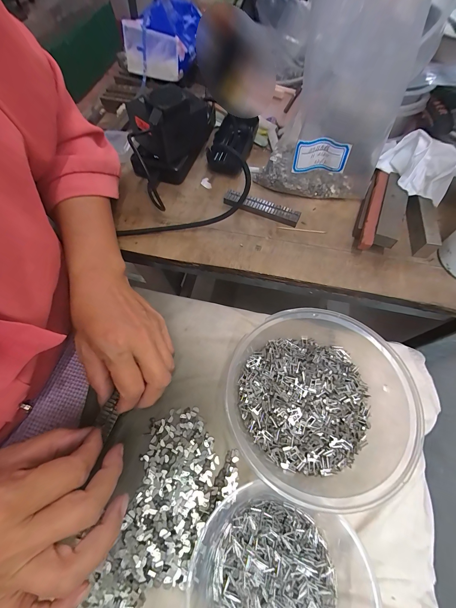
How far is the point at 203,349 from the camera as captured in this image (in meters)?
0.273

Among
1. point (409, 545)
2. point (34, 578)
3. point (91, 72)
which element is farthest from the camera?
point (91, 72)

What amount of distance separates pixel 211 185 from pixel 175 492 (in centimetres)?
34.6

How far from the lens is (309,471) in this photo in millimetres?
196

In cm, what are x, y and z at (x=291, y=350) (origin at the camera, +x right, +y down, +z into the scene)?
(5.7, 4.2, 22.8)

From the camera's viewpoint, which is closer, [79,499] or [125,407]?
[79,499]

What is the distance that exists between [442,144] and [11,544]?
0.491 m

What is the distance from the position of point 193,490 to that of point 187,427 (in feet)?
0.161

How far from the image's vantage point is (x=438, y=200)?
1.019ft

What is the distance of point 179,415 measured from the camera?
244 mm

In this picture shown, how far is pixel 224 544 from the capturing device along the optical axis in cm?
19.3

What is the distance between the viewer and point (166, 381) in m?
0.217

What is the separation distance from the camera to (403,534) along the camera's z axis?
20.9 centimetres

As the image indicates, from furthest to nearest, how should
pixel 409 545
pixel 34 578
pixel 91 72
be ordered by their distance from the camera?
pixel 91 72
pixel 409 545
pixel 34 578

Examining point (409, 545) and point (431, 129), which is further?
point (431, 129)

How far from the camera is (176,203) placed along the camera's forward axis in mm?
336

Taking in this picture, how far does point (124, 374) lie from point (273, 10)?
467mm

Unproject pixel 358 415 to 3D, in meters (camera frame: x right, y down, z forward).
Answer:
(0.111, 0.095, 0.215)

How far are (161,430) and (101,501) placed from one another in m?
0.078

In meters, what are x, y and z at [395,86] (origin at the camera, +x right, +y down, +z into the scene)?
(0.199, -0.260, 0.301)

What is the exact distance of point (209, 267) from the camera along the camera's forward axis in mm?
296

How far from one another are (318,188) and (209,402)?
29.1cm

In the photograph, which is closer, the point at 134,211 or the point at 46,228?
the point at 46,228
